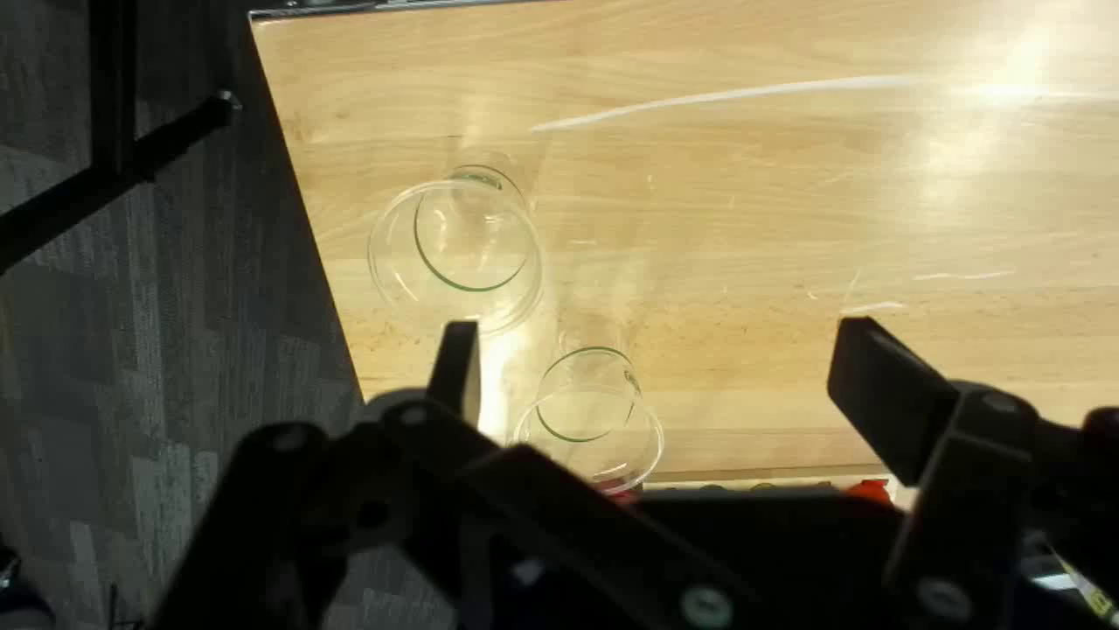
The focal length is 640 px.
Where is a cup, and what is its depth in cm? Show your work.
Position in the image: (588, 421)
Endpoints: (542, 380), (662, 452)
Span in the image = √((662 - 542)² + (452 - 380)²) = 140 px
Actual span ≈ 11.6 cm
Depth = focal length · actual span / span in the image = 640 · 11.6 / 140 = 53.0 cm
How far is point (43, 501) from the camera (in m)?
1.894
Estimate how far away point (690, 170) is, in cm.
39.6
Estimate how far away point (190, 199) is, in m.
1.339
